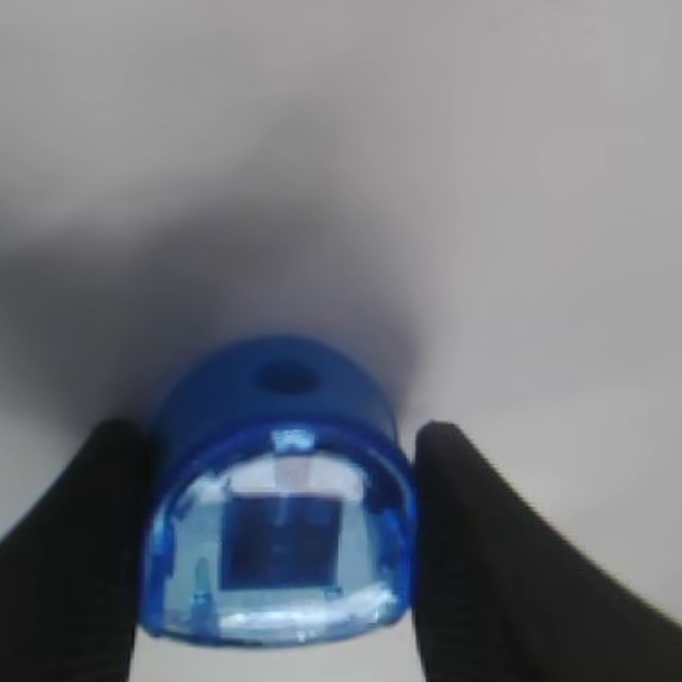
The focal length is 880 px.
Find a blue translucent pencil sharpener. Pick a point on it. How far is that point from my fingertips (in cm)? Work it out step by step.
Where the fingertips would meet: at (278, 489), depth ≈ 12.0 cm
Blue translucent pencil sharpener: at (283, 518), depth ≈ 10.6 cm
Forward = object depth - fingertip depth = 10.6 - 12.0 = -1.4 cm
Right of the fingertips ≈ 0.0 cm
Down from the fingertips ≈ 0.0 cm
Straight-line distance = sqrt(forward^2 + right^2 + down^2) = sqrt((-1.4)^2 + 0.0^2 + 0.0^2) = 1.4 cm
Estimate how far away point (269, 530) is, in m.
0.106
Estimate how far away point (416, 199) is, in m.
0.104
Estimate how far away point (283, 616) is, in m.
0.111
